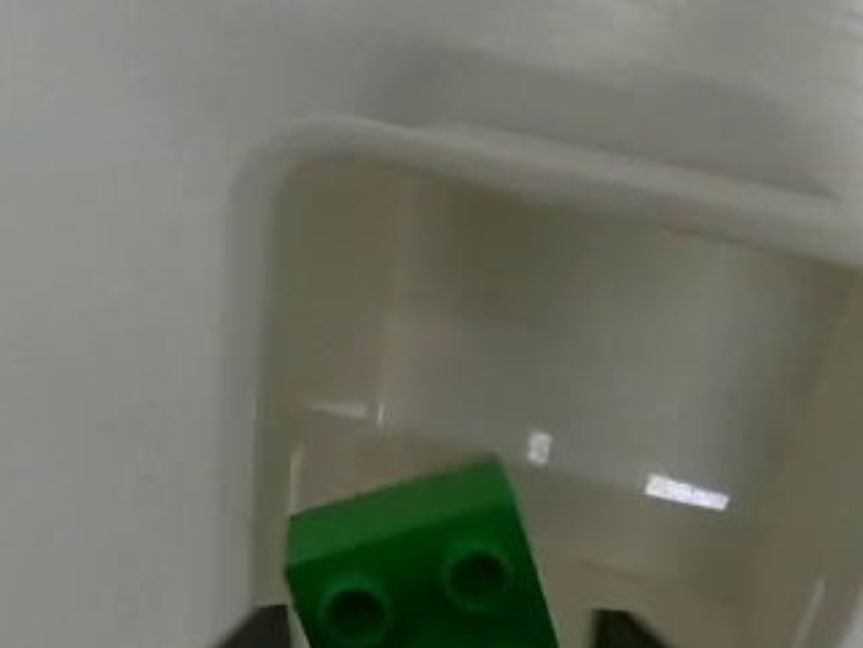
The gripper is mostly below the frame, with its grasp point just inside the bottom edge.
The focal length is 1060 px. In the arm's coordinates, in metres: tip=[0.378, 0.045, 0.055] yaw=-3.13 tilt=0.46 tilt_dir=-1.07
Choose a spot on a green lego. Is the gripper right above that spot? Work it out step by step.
Green lego: at (415, 584)
Spot straight below the gripper: (440, 629)
Offset right in the image ≈ -0.001 m
Offset up in the image ≈ 0.012 m
Image right, in the arm's axes = (cos(yaw), sin(yaw)) = (cos(-3.13), sin(-3.13)) = (-1.000, -0.012)
Image up, in the arm's axes = (-sin(yaw), cos(yaw)) = (0.012, -1.000)
Move = offset right × image right + offset up × image up = -0.001 × (-1.000, -0.012) + 0.012 × (0.012, -1.000) = (0.001, -0.012) m
Goal = tip + move = (0.378, 0.045) + (0.001, -0.012) = (0.379, 0.033) m
Distance to move = √(0.001² + (-0.012)²) = 0.012 m
Lined up (within 0.02 m)? 0.012 < 0.02, so yes
